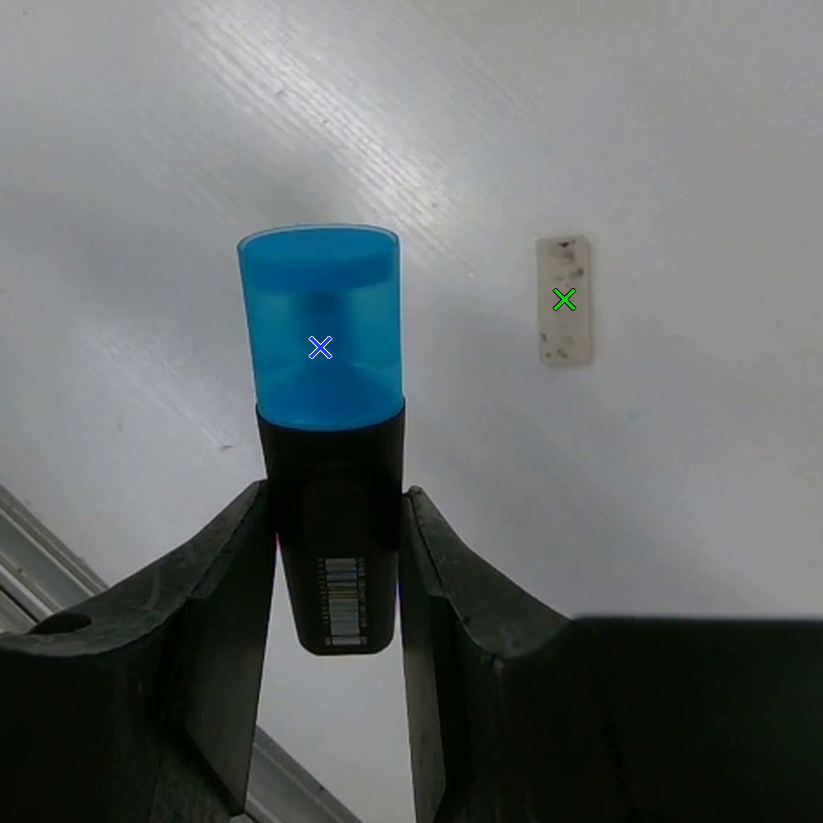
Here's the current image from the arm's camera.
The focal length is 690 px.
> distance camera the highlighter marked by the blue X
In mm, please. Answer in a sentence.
That's 113 mm.
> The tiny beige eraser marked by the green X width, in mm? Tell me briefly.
Something like 23 mm.
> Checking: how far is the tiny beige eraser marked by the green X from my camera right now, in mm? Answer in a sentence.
That's 292 mm.
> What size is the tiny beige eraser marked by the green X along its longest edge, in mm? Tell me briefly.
About 55 mm.
